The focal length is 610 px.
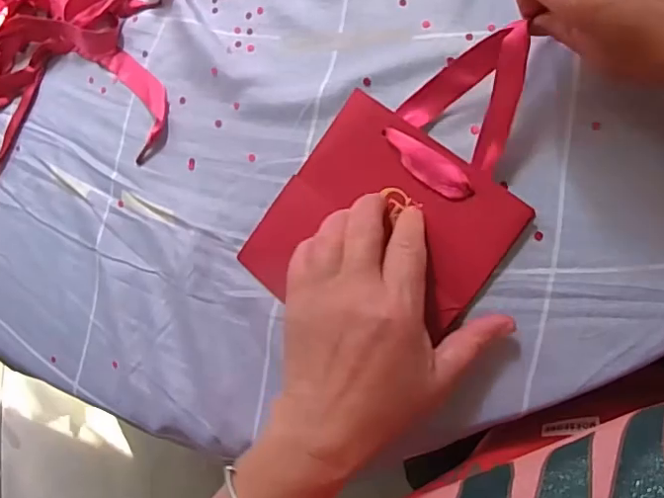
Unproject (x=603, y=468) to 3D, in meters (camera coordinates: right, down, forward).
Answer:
(0.127, 0.110, 0.260)

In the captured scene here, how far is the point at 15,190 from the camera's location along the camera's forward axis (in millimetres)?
505

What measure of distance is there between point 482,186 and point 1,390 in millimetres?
1818

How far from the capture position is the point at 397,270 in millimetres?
317

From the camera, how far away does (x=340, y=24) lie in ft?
1.33

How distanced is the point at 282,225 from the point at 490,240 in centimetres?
13.5

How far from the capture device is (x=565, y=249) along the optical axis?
338 millimetres

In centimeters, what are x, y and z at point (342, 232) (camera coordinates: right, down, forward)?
(0.6, -0.9, 33.1)

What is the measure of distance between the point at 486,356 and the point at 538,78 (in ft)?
0.57

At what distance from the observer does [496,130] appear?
341 millimetres

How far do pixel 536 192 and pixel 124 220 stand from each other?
0.30 m

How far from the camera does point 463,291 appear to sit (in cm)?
35.0

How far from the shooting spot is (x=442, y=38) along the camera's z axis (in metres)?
0.38

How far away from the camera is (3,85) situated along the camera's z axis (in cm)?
52.3

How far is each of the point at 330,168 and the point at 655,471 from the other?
0.855ft

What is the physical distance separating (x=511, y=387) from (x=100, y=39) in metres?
0.42

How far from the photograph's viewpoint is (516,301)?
0.34 metres

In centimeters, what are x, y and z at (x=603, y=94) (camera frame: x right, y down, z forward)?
(16.5, -9.0, 33.4)
